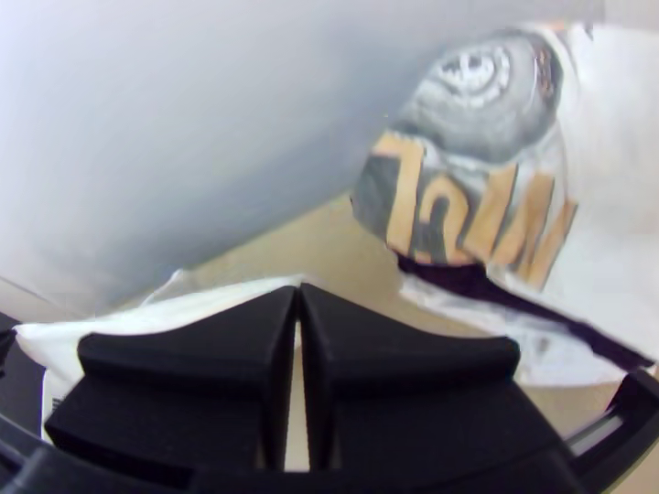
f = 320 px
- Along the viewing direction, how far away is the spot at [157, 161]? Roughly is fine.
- Roughly 46 centimetres.
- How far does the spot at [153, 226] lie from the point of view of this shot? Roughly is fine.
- Roughly 59 centimetres.
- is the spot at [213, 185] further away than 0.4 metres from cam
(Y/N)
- Y.
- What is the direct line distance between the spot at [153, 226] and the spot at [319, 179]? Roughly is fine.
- Roughly 37 centimetres.
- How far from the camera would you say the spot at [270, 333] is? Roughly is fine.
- Roughly 6 centimetres.
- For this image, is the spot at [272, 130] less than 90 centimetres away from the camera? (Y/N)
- Y.
